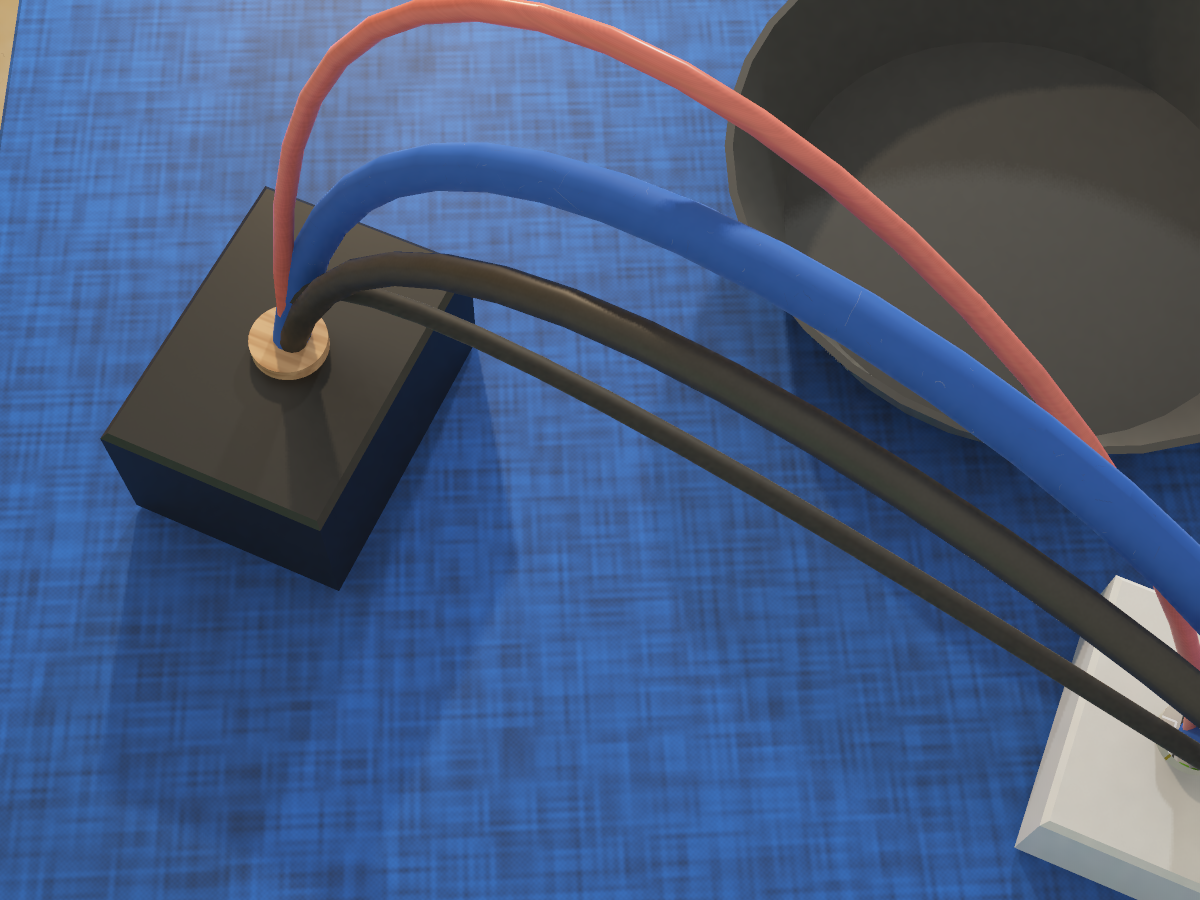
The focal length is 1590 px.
- estimated depth of the spot at (849, 164): 63.1 centimeters.
- the spot at (1074, 679)/the spot at (680, 273) farther from lens: The spot at (680, 273).
- distance from camera to the spot at (1138, 293): 60.8 centimeters.
- camera range to the spot at (791, 110): 62.7 centimeters.
- spatial distance the spot at (680, 273) to the spot at (1074, 679): 24.5 centimeters.
- the spot at (850, 179) vs the spot at (348, 218) closest: The spot at (850, 179).
- direct distance the spot at (791, 110)–the spot at (1138, 293): 15.1 centimeters.
